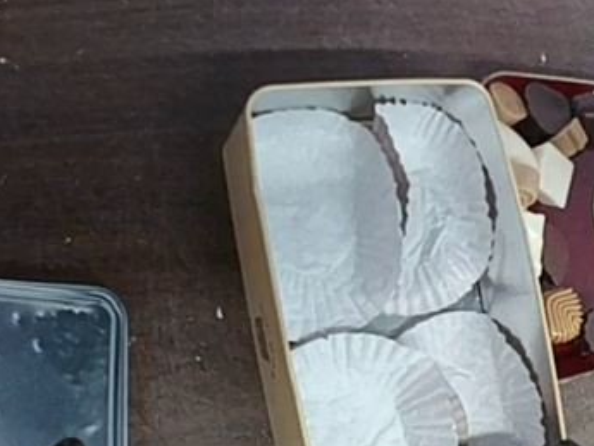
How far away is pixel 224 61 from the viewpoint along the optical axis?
0.270 m

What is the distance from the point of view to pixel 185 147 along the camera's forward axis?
0.256 meters

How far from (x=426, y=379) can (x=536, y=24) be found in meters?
0.239

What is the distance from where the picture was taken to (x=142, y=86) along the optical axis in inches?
10.06

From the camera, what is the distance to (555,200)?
0.287m

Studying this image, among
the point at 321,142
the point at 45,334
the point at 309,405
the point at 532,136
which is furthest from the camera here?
the point at 532,136

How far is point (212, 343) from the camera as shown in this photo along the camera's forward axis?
242 mm

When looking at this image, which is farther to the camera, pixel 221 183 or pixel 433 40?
pixel 433 40

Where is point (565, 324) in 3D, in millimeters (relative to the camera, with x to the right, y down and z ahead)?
(137, 54, 273)

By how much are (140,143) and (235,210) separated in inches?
2.06

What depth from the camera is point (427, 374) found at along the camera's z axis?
245 mm

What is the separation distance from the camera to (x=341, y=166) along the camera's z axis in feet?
0.870

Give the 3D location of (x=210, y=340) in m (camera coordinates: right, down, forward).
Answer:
(-0.037, 0.050, 0.242)

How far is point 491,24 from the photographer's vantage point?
32.6cm

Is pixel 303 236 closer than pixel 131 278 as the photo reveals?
No

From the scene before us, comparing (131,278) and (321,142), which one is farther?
(321,142)

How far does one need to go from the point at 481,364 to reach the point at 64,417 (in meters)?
0.188

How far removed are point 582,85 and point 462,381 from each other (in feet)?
0.623

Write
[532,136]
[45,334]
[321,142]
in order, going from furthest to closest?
1. [532,136]
2. [321,142]
3. [45,334]

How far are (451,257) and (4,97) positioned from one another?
8.56 inches

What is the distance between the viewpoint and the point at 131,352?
0.231 metres

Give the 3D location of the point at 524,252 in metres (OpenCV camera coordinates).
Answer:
(0.102, 0.014, 0.247)
